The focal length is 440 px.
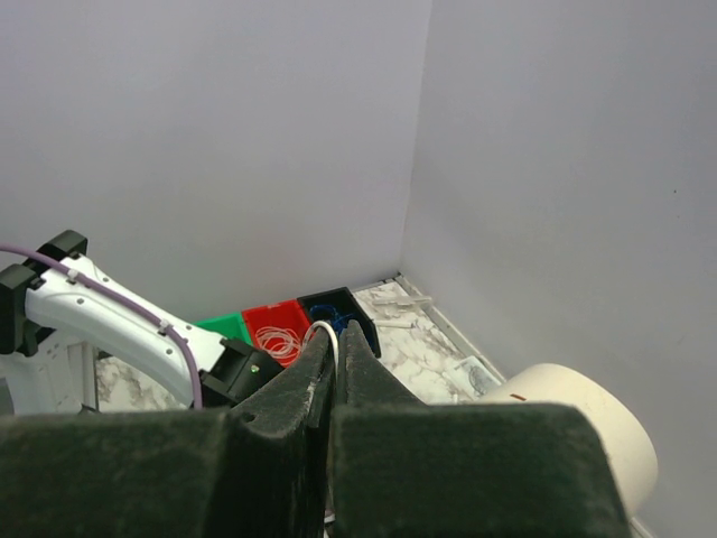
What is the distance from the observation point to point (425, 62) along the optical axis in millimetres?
918

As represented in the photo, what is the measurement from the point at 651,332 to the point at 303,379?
667 mm

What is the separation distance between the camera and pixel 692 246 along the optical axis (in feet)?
1.759

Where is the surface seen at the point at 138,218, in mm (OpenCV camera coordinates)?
(-418, -101, 816)

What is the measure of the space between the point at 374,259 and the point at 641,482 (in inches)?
29.93

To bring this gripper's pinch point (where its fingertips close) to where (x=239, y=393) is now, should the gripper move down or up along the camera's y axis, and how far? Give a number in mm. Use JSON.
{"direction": "down", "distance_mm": 97}

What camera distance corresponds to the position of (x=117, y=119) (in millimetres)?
712

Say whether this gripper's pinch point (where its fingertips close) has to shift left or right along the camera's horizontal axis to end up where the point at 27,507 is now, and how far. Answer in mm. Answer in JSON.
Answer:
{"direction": "left", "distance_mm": 17}

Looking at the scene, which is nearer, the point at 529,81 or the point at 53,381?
the point at 53,381

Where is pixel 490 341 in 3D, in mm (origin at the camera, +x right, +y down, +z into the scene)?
(273, 147, 936)

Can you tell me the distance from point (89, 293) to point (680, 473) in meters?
0.788

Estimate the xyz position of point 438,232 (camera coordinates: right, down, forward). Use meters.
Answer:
(0.177, -0.091, 1.016)

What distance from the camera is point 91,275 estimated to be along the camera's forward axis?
42.0cm

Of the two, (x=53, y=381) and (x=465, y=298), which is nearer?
(x=53, y=381)

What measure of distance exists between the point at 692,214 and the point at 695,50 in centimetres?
18.6

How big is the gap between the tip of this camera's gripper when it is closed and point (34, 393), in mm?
517

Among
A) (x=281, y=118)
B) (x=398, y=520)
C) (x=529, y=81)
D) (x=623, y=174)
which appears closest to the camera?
(x=398, y=520)

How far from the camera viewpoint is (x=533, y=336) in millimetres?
818

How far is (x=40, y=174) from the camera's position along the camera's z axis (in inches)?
27.72

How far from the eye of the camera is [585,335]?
2.336 feet

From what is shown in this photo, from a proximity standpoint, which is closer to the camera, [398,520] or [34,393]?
[398,520]

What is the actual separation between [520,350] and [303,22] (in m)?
0.727

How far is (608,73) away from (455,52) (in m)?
0.330

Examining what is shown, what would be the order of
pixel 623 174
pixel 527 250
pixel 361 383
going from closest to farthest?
pixel 361 383 → pixel 623 174 → pixel 527 250

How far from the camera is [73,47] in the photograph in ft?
2.088

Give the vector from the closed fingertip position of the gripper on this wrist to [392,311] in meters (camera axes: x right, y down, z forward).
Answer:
(0.080, 0.074, 0.916)

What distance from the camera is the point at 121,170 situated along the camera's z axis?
0.757 meters
